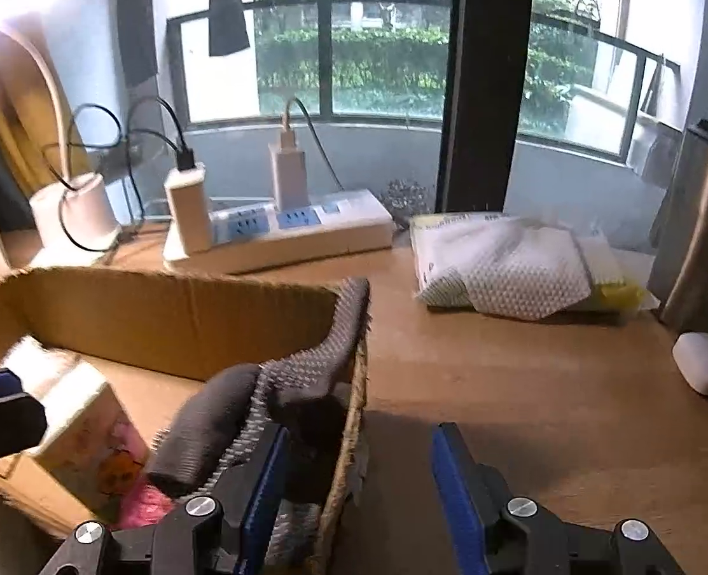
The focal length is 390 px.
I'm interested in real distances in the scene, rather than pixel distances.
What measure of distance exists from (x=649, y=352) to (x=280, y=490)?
0.27m

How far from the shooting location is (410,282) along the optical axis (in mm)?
292

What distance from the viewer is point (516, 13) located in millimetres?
283

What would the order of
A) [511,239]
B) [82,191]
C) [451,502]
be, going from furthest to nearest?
[82,191] → [511,239] → [451,502]

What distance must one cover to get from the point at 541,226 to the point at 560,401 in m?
0.15

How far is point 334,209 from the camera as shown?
0.34m

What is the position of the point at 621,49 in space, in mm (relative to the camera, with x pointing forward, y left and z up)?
(1309, -1275, 1210)

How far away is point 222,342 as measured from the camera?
19.2cm

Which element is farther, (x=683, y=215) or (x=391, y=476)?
(x=683, y=215)

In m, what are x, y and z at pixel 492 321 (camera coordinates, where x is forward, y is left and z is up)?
(0.254, -0.094, -0.022)

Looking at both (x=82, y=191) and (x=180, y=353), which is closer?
(x=180, y=353)

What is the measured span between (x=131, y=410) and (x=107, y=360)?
0.05 metres

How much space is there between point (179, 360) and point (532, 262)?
235mm

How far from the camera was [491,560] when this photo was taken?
2.39 inches

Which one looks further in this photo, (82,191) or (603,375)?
(82,191)

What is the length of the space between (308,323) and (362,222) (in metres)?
0.16

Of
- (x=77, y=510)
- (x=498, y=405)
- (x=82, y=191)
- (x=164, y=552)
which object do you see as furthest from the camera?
(x=82, y=191)

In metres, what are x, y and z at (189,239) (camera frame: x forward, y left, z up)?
(0.277, 0.124, 0.038)

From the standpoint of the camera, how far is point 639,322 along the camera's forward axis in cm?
24.8

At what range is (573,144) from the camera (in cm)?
164.1

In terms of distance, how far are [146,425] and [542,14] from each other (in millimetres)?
1972

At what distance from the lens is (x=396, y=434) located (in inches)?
7.31

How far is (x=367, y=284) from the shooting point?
0.15 meters
